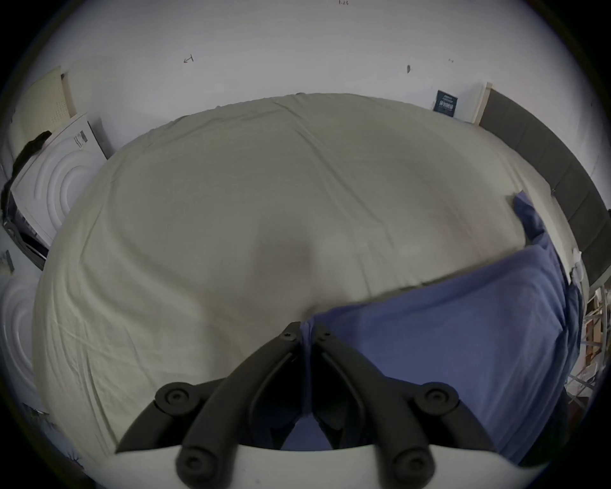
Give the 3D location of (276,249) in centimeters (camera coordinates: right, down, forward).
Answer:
(-2.4, 0.4, 14.9)

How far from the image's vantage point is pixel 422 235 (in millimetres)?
157

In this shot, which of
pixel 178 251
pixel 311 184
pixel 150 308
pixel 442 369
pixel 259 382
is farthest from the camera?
pixel 311 184

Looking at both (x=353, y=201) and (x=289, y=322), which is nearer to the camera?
(x=289, y=322)

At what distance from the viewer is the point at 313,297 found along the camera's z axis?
0.127m

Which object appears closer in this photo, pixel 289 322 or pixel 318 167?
pixel 289 322

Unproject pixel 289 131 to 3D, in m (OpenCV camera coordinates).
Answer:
(-0.030, -0.210, 0.290)

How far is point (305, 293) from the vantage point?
0.129 m

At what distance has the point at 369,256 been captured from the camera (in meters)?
0.145

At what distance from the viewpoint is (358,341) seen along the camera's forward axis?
10.8 cm

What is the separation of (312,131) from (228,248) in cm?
26.2

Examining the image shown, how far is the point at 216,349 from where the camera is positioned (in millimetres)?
104

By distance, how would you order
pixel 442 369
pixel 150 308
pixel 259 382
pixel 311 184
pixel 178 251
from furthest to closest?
pixel 311 184 > pixel 178 251 > pixel 150 308 > pixel 442 369 > pixel 259 382

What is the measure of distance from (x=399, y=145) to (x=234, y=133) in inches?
12.63

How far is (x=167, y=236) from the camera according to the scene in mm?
159

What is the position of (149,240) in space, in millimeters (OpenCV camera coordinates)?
(-180, -5, 157)

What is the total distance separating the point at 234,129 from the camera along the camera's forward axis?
1.053 feet

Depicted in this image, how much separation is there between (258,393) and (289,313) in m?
0.075

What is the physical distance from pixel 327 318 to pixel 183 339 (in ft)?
0.365

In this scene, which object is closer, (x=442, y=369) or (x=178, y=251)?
(x=442, y=369)

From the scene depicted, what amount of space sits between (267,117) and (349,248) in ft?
1.272

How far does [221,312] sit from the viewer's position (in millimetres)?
119

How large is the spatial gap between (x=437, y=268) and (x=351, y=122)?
345 millimetres
